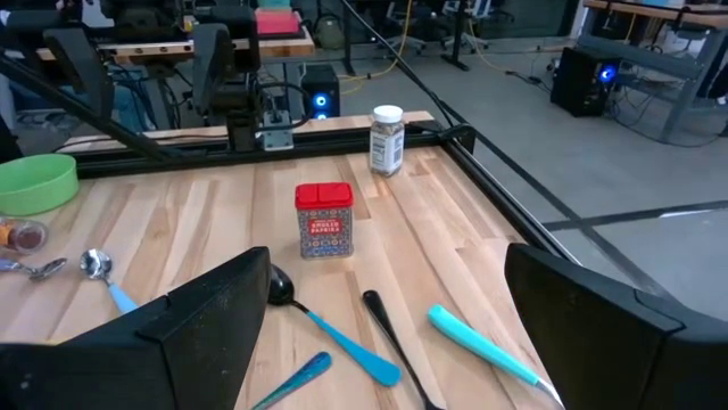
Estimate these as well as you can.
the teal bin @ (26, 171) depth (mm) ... 565
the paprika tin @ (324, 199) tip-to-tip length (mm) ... 89
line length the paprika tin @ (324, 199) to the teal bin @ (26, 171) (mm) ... 500
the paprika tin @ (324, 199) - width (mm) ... 61
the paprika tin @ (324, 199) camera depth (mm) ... 414
